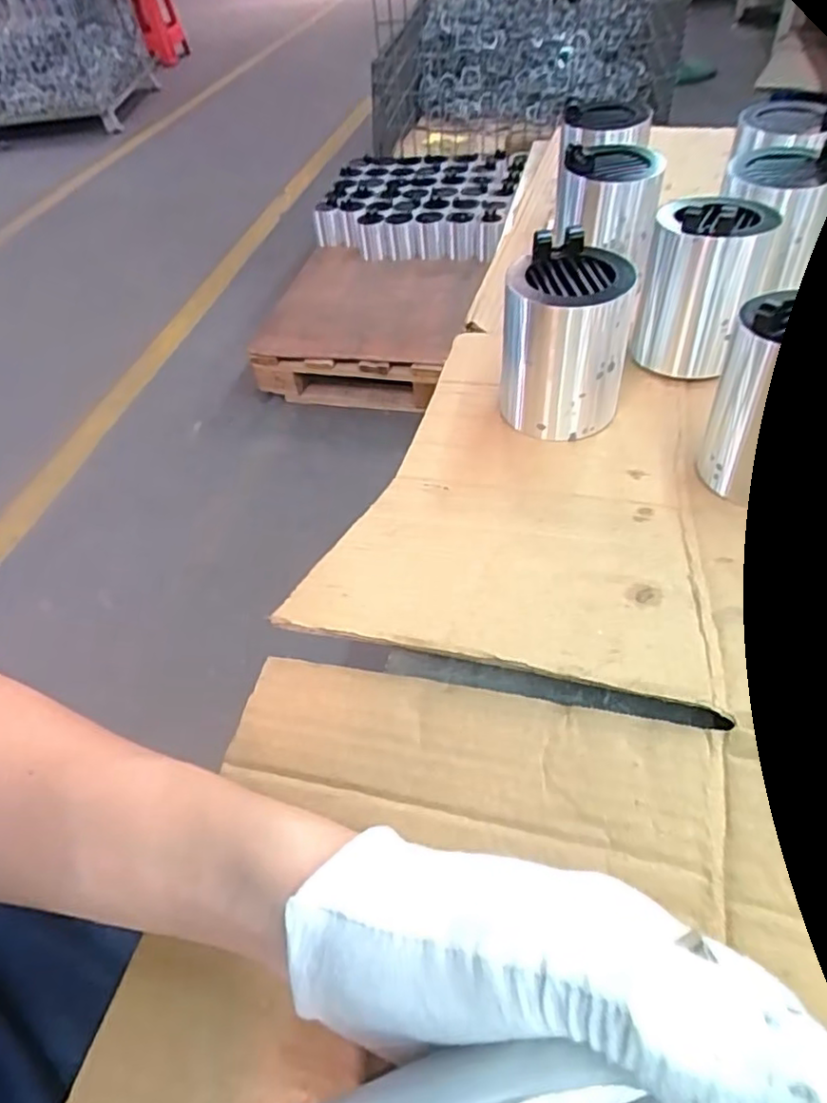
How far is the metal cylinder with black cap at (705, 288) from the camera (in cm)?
50.6
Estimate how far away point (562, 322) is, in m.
0.431
